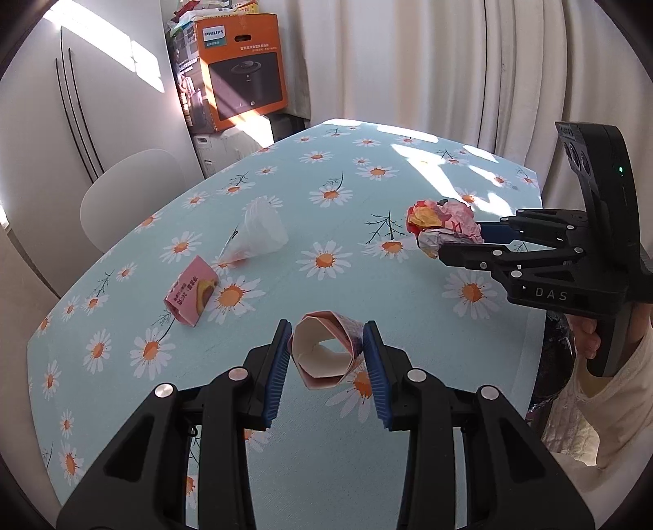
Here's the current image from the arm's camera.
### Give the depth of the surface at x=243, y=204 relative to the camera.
~14.3in

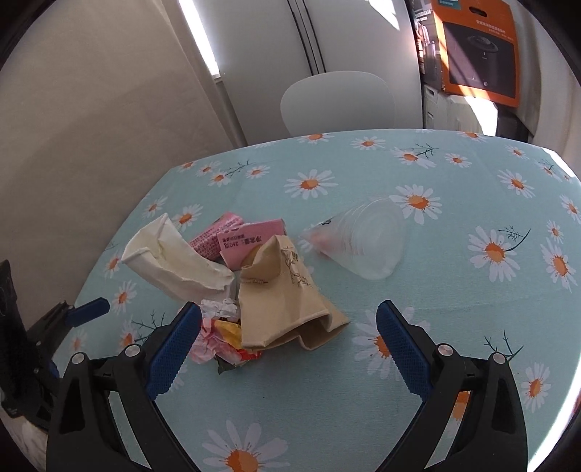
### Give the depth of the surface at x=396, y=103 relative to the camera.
~33.0in

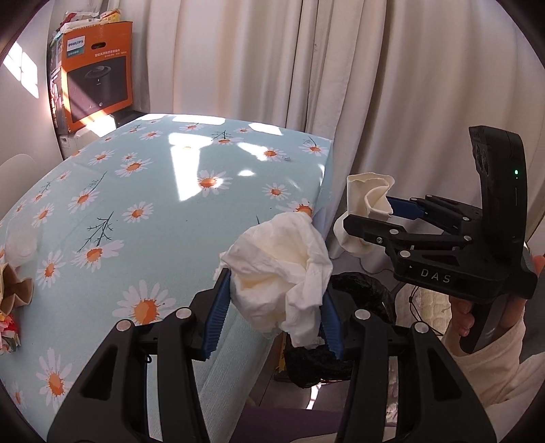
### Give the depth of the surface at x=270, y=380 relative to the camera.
~25.0in

